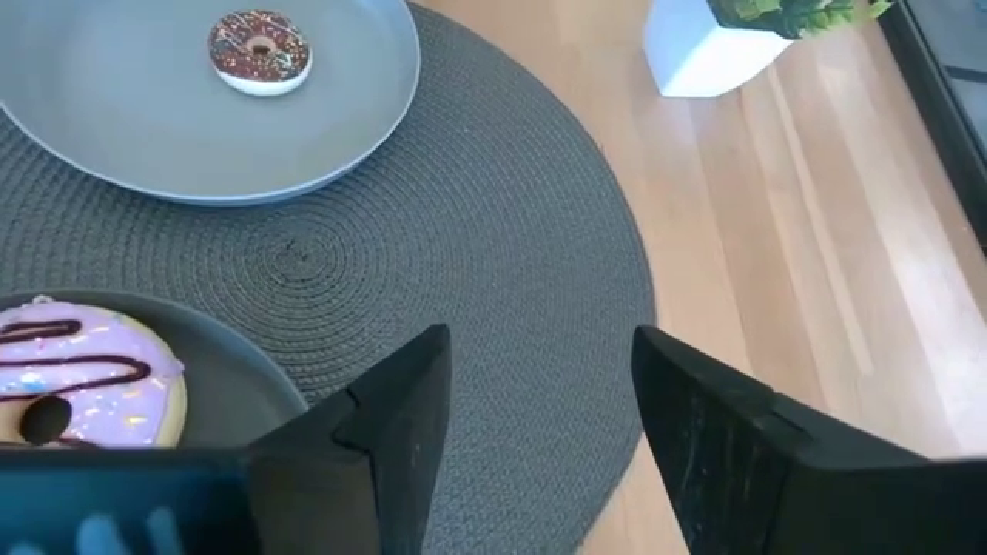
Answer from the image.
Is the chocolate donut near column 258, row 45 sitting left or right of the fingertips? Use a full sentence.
To reach the chocolate donut near column 258, row 45, the hand has to go left.
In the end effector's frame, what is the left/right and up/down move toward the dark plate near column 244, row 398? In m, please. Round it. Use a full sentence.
Move the gripper 0.11 m to the left and 0.06 m down.
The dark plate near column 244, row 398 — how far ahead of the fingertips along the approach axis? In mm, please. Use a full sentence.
Projected onto the approach axis, the distance from the fingertips to the dark plate near column 244, row 398 comes to 75 mm.
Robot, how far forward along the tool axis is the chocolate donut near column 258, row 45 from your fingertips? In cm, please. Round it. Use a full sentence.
Depth-wise, along the approach, the chocolate donut near column 258, row 45 lies in front of the fingers by 18 cm.
